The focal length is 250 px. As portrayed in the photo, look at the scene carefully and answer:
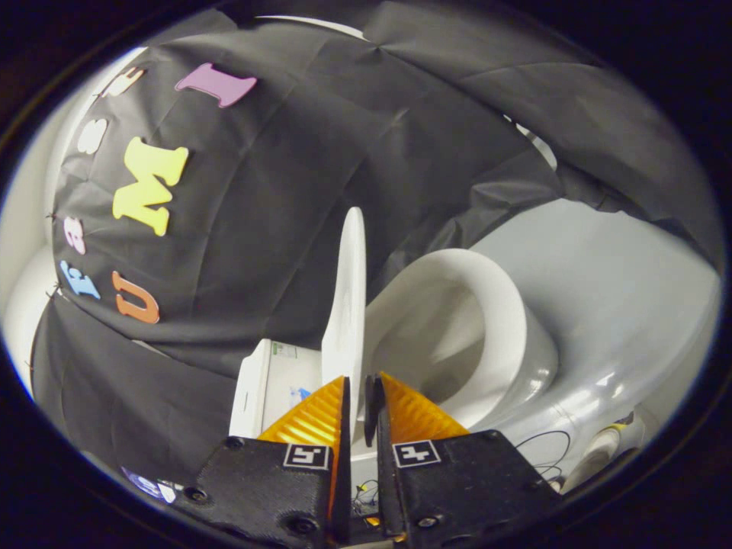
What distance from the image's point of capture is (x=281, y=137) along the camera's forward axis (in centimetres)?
68.1

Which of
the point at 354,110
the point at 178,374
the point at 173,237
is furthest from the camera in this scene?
the point at 178,374

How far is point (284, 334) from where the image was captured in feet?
4.114

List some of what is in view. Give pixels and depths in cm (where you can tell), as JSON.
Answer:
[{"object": "white cistern", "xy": [270, 381], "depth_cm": 47.6}, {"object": "seat ring", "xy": [507, 319]}, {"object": "thin dark cable", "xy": [568, 441]}, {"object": "white toilet lid", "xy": [348, 305]}, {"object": "open bowl", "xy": [431, 351]}, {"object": "small dark bumper", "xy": [369, 409]}]

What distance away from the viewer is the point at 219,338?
114.9cm

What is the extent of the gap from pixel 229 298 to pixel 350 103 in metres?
1.082

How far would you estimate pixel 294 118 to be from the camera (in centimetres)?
64.4

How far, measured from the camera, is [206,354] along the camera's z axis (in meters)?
1.172

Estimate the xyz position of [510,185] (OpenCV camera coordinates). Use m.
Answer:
(0.548, -0.388, 0.755)

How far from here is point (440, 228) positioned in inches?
41.59

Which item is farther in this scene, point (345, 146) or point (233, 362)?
point (233, 362)

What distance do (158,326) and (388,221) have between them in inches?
56.26

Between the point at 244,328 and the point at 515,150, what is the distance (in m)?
1.547

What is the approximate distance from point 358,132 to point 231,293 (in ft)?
3.142

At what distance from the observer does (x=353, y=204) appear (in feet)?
3.002

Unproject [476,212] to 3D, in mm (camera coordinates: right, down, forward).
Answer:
(477, -310, 959)

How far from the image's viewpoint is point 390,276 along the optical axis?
1173 mm

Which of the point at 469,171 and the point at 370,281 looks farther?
the point at 370,281
